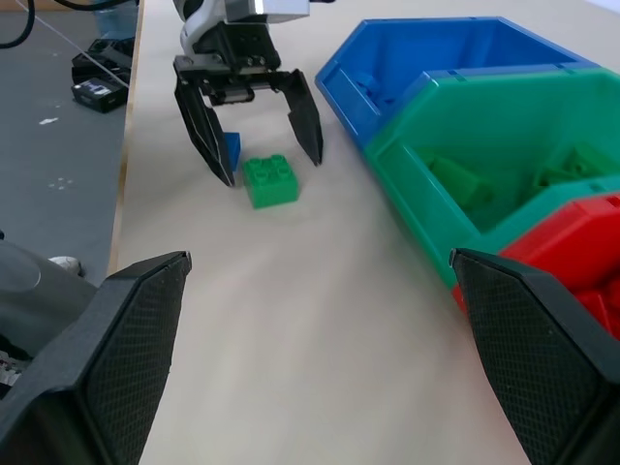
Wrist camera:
> Is the green block at <269, 179>'s width under 0.07 m? Write 1 for yes and 0 for no.
1
> Between the blue block at <233, 138> and the blue bin at <386, 62>, how far is it?
0.158 m
> Order the red block at <573, 244> and the green block at <269, 179> by distance to the camera: which is closest?
the red block
> quick check: the blue bin at <386, 62> or the blue block at <233, 138> closer to cam?
the blue block
